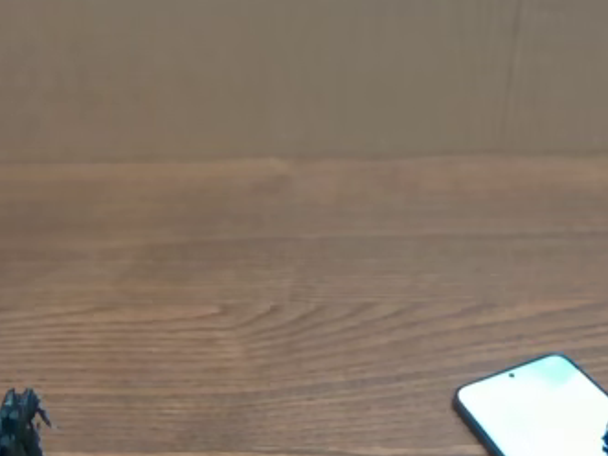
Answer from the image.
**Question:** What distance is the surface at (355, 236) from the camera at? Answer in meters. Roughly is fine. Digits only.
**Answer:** 0.49

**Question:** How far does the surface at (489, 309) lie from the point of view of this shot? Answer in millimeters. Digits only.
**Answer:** 392

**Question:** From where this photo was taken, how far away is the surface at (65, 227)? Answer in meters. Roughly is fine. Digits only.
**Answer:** 0.52

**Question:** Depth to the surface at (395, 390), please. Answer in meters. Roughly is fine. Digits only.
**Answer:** 0.33

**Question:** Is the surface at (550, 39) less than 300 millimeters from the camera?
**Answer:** no

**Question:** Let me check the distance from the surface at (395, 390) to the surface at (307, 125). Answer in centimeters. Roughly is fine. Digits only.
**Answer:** 35

